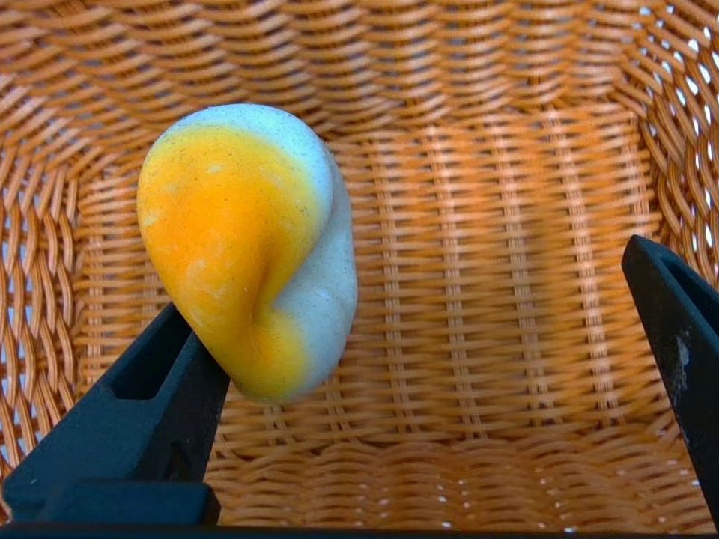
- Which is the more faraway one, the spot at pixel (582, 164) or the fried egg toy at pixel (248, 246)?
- the spot at pixel (582, 164)
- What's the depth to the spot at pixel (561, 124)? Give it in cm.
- approximately 17.6 centimetres
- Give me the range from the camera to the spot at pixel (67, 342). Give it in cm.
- approximately 19.0 centimetres
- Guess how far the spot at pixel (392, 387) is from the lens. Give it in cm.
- approximately 17.3 centimetres
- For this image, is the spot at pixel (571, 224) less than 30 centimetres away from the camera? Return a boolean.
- true
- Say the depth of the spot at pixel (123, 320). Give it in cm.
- approximately 19.3 centimetres
